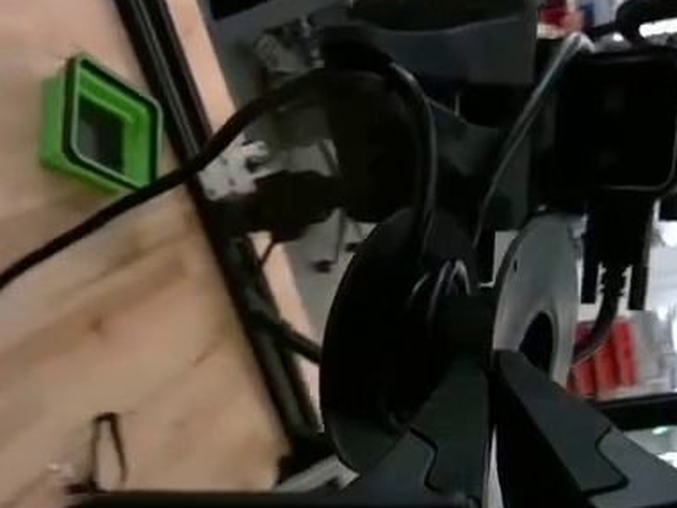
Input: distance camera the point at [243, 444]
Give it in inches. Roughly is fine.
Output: roughly 29 in
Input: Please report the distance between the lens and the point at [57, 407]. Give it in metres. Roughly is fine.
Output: roughly 0.54 m
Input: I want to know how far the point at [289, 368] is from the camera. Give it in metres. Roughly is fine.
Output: roughly 0.85 m
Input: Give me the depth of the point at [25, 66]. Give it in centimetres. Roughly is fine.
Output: roughly 58 cm
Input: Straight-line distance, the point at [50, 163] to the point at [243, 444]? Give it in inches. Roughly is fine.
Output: roughly 15 in
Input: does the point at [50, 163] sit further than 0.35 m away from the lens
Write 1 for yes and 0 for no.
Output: 1
